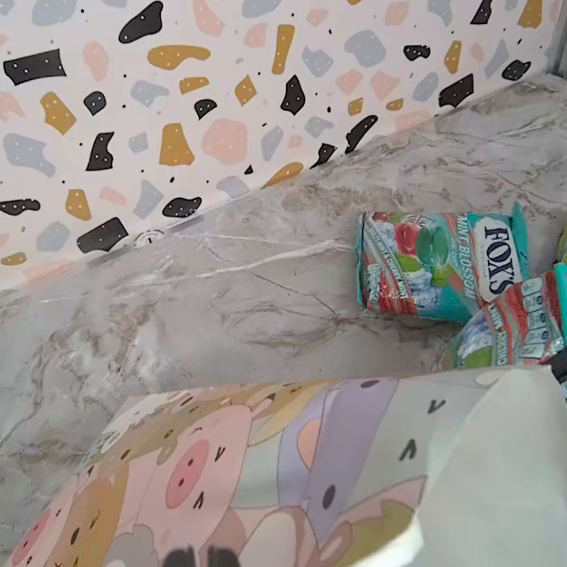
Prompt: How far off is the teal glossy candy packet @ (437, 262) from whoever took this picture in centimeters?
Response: 47.8 cm

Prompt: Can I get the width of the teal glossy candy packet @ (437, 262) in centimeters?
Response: 14.5 cm

